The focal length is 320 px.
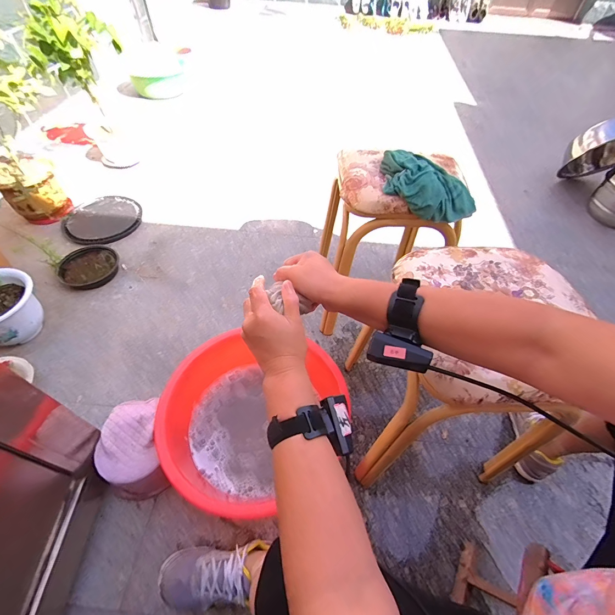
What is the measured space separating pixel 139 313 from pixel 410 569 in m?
1.063

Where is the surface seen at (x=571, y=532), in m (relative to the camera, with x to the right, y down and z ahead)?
(0.634, 0.542, 0.771)

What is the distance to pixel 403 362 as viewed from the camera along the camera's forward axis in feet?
1.209

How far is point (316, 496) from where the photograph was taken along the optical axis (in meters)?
0.306

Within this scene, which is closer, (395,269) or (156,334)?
(395,269)

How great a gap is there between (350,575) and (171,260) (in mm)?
1224

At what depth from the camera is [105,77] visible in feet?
6.853

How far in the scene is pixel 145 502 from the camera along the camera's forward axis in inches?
30.57

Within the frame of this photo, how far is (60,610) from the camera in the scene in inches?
25.73

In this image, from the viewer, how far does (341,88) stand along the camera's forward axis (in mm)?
2311

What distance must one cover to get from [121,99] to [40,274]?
1.519 metres

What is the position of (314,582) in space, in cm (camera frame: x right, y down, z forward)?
(0.6, 22.6, 26.3)

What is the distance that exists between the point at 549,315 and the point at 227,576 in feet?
2.272

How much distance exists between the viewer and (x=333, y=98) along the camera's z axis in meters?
2.288

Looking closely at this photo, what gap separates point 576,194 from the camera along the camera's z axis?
1.660 metres

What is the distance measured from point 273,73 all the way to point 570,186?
6.891 feet

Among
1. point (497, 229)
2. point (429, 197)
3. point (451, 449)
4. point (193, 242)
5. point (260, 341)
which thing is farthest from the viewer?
point (497, 229)

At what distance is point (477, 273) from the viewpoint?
559mm

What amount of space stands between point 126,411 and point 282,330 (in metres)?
0.576

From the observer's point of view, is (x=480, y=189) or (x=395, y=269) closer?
(x=395, y=269)

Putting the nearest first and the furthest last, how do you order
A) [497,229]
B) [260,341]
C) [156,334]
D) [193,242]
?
[260,341] < [156,334] < [193,242] < [497,229]

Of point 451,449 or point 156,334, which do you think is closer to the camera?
point 451,449

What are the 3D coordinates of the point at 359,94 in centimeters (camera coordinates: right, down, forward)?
(36.6, -150.2, 226.4)
